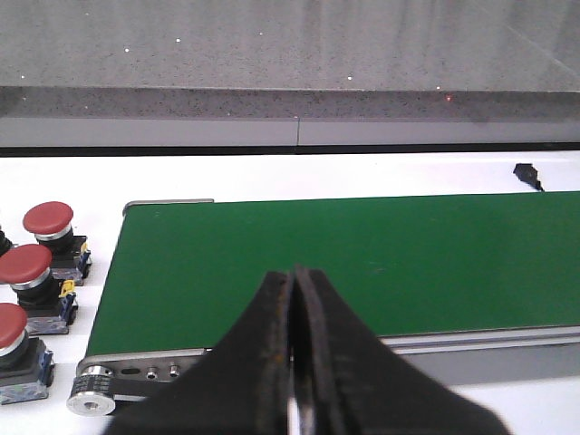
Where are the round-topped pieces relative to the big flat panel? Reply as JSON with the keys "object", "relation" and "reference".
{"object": "round-topped pieces", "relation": "next to", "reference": "big flat panel"}
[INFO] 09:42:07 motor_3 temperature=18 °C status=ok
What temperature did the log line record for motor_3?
18 °C
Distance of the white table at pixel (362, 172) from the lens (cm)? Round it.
57
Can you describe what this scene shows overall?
A wide green panel with a metallic edge lies across a white surface, with several dark pieces with round reddish tops along the left side. A dark, blurry shape rises from the bottom of the view in front of the panel. Behind everything is a speckled grey background.
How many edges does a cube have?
12 edges
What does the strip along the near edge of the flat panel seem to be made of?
Shiny metal, it seems
